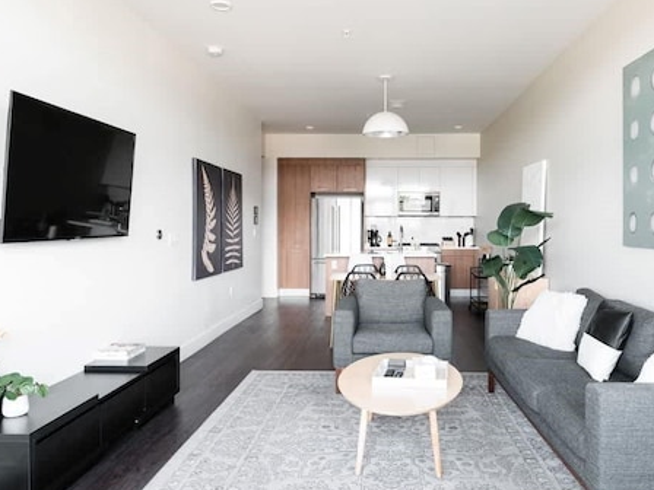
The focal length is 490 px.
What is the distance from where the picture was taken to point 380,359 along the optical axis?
334 centimetres

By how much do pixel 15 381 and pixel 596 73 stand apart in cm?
439

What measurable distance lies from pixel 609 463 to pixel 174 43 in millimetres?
4634

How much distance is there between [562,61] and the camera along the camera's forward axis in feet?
14.8

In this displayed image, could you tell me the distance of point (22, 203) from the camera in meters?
2.79

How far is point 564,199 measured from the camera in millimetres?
4492

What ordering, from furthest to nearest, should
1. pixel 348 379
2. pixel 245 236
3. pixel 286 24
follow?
pixel 245 236, pixel 286 24, pixel 348 379

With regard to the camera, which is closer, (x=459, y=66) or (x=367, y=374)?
(x=367, y=374)

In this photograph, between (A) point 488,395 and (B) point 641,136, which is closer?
(B) point 641,136

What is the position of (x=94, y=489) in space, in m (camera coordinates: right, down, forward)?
(-1.16, 1.23, 2.64)

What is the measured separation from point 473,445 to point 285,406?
141 cm

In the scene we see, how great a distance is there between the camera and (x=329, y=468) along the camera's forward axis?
2713 mm

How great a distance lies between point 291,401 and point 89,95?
258cm

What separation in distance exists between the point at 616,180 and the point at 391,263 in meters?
3.34

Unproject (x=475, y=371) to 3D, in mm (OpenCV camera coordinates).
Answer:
(1353, 1147, 4375)

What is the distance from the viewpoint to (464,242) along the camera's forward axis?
29.9ft

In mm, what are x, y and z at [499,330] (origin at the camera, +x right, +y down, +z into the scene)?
(1376, 678, 3792)

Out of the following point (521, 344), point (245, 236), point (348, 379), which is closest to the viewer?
point (348, 379)

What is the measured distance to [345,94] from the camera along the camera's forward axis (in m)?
6.18

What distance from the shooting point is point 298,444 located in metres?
3.04

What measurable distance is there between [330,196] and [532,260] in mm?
5280

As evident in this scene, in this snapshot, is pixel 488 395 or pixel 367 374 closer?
pixel 367 374

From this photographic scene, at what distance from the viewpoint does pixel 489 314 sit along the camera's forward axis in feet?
12.7
